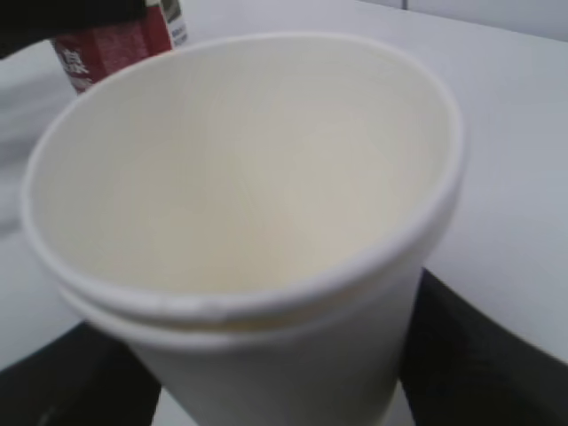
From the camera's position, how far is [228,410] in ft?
0.261

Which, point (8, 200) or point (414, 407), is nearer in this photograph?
point (414, 407)

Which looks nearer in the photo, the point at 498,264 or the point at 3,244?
the point at 498,264

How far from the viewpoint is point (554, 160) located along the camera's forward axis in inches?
9.18

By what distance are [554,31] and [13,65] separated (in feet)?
1.710

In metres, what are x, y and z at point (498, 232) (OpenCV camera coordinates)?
(0.096, 0.016, 0.198)

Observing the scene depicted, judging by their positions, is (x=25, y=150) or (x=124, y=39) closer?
(x=124, y=39)

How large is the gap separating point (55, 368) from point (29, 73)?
1.510ft

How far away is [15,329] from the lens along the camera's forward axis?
0.188m

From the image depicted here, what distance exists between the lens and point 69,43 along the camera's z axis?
211mm

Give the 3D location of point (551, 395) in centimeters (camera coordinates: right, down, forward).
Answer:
(3.8, 2.8, 6.2)

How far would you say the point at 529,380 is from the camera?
0.066 metres

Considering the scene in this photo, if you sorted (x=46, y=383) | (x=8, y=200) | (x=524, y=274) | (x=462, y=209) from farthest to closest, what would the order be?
1. (x=8, y=200)
2. (x=462, y=209)
3. (x=524, y=274)
4. (x=46, y=383)

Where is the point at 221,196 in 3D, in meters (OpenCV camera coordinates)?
(-0.018, 0.000, 0.121)

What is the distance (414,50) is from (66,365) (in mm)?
364

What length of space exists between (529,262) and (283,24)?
0.355 metres

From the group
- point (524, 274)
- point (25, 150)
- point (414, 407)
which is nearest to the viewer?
point (414, 407)

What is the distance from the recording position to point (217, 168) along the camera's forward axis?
117mm

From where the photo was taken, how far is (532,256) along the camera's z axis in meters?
0.185

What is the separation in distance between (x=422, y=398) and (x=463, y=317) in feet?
0.083

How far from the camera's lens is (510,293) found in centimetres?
17.2

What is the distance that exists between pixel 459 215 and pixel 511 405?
0.501 ft

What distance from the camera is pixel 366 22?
43.6 cm
